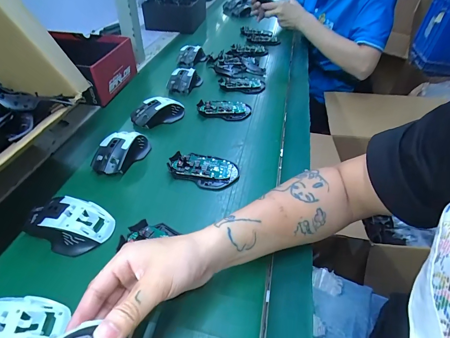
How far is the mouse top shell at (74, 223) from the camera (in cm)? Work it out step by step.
Opposite edges: (23, 226), (115, 226)
Actual size ≈ 12.1 cm
Size in the image = 115 − 23 = 92 px
Focal length ≈ 270 px
Depth = focal length × actual size ÷ size in the image = 270 × 12.1 ÷ 92 = 35.5 cm
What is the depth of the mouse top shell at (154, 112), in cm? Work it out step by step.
Opposite edges: (130, 119), (184, 105)
Actual size ≈ 11.3 cm
Size in the image = √((184 − 130)² + (119 − 105)²) = 56 px
Depth = focal length × actual size ÷ size in the image = 270 × 11.3 ÷ 56 = 54.5 cm
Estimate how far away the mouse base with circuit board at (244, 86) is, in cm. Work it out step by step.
Opposite edges: (218, 83), (265, 86)
Actual size ≈ 12.1 cm
Size in the image = √((265 − 218)² + (86 − 83)²) = 47 px
Depth = focal length × actual size ÷ size in the image = 270 × 12.1 ÷ 47 = 69.5 cm
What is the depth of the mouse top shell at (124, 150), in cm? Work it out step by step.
Opposite edges: (94, 171), (143, 134)
Actual size ≈ 10.5 cm
Size in the image = √((143 − 94)² + (171 − 134)²) = 61 px
Depth = focal length × actual size ÷ size in the image = 270 × 10.5 ÷ 61 = 46.5 cm
